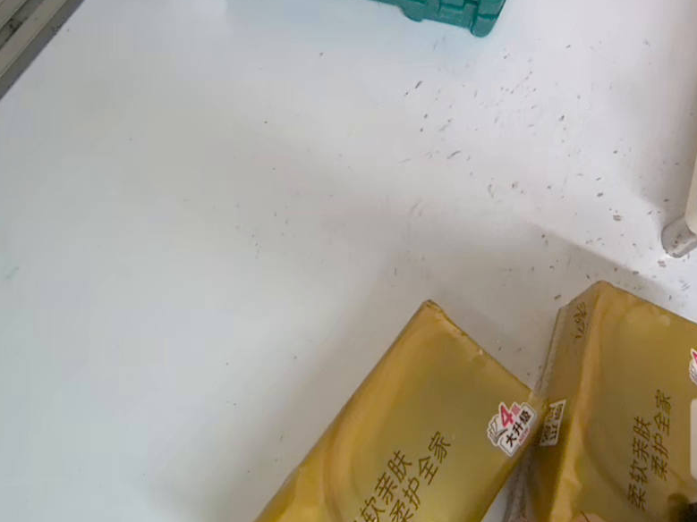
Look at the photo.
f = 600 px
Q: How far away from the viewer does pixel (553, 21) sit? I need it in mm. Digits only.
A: 446
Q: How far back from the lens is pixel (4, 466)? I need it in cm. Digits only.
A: 34.9
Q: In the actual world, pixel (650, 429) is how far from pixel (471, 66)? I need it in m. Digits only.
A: 0.270
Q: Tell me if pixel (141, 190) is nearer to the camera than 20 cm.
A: no
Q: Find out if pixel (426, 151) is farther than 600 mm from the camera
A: no
